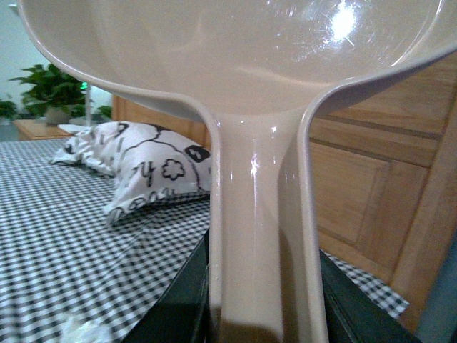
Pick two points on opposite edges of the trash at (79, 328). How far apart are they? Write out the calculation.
Actual size ≈ 6.9 cm
Opposite edges: (61, 328), (111, 328)
Size in pixels = 111 - 61 = 50 px
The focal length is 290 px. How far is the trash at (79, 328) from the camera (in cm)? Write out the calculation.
Distance from the camera = focal length * actual size / size in pixels = 290 * 6.9 / 50 = 40.0 cm
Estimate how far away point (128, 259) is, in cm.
56.5
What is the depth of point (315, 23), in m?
0.162
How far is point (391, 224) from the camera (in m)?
0.600
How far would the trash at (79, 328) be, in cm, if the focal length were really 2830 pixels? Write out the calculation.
Distance from the camera = focal length * actual size / size in pixels = 2830 * 6.9 / 50 = 390.5 cm
